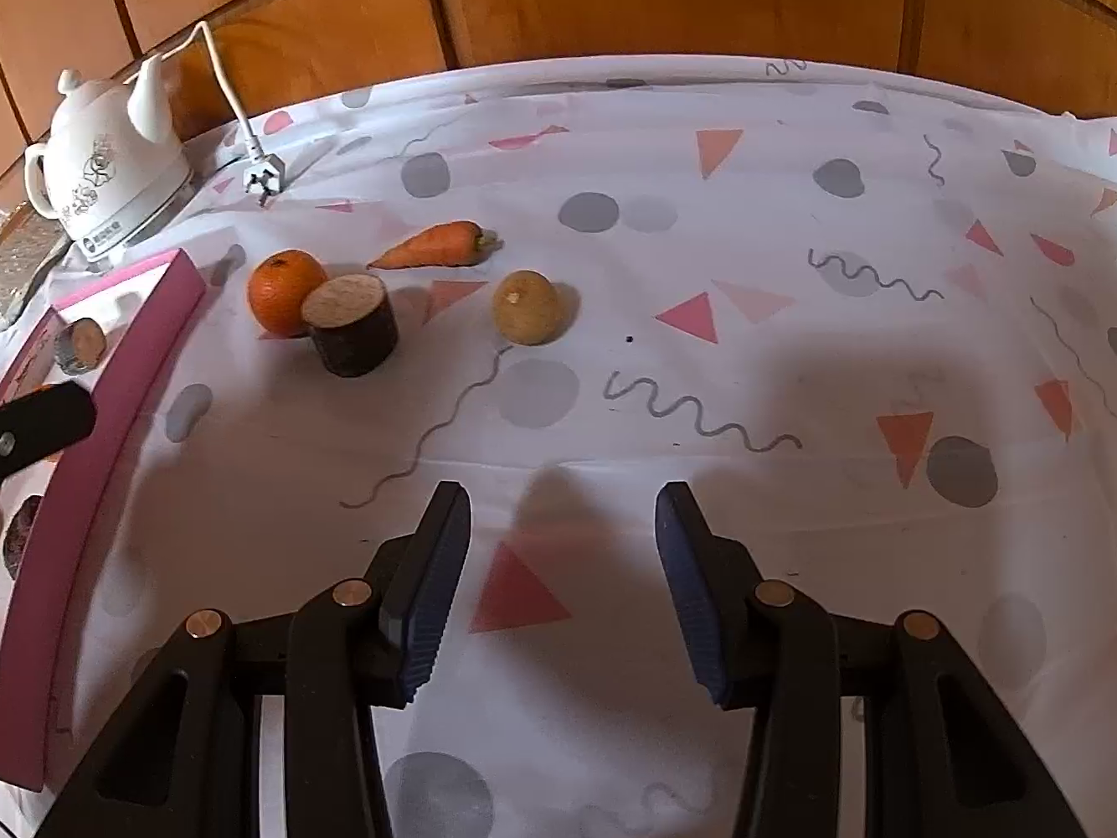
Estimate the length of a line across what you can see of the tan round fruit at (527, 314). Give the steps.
Actual size ≈ 2.7 cm
Opposite edges: (512, 342), (548, 280)
Size in the image = √((548 − 512)² + (342 − 280)²) = 72 px
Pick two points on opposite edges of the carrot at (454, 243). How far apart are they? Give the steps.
Actual size ≈ 5.2 cm
Opposite edges: (393, 246), (499, 242)
Size in the image = √((499 − 393)² + (246 − 242)²) = 106 px
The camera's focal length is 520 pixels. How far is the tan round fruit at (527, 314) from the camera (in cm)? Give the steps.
Depth = focal length × actual size ÷ size in the image = 520 × 2.7 ÷ 72 = 19.5 cm
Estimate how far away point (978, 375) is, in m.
0.156
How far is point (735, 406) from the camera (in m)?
0.166
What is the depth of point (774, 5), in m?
0.307
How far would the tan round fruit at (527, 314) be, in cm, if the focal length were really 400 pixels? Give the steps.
Depth = focal length × actual size ÷ size in the image = 400 × 2.7 ÷ 72 = 15.0 cm
